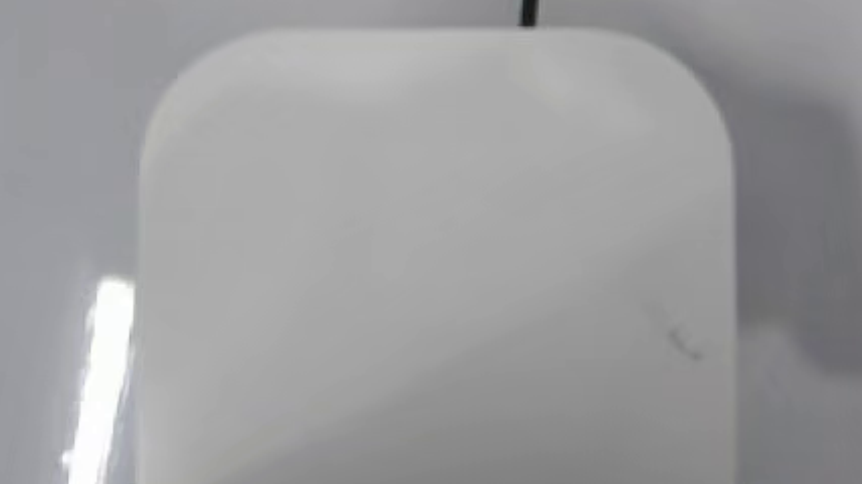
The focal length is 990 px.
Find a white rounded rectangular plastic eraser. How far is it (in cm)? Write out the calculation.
Location: (439, 349)
Endpoints: (140, 441), (733, 441)
Span in the image = 733 - 140 = 593 px
True span ≈ 5.8 cm
Distance from the camera = focal length · true span / span in the image = 990 · 5.8 / 593 = 9.7 cm
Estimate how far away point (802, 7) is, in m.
0.134
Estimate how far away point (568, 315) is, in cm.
9.6
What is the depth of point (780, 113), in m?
0.135
